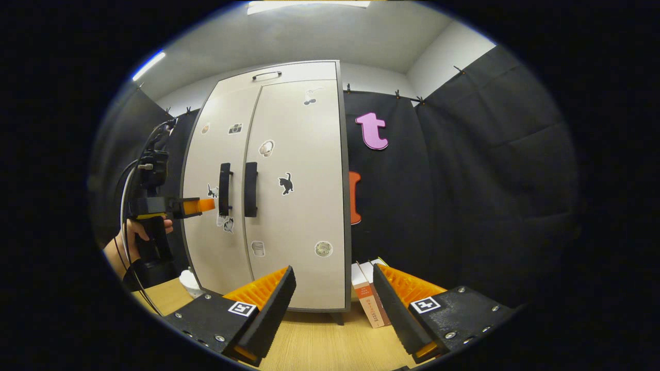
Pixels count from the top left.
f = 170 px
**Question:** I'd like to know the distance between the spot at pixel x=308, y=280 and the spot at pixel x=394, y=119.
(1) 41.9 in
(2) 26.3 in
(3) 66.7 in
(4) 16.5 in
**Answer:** (1)

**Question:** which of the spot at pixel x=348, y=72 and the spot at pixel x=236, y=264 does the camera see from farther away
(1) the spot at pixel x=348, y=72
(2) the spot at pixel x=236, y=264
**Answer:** (1)

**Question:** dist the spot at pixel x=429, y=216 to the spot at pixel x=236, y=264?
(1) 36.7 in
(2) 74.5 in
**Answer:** (1)

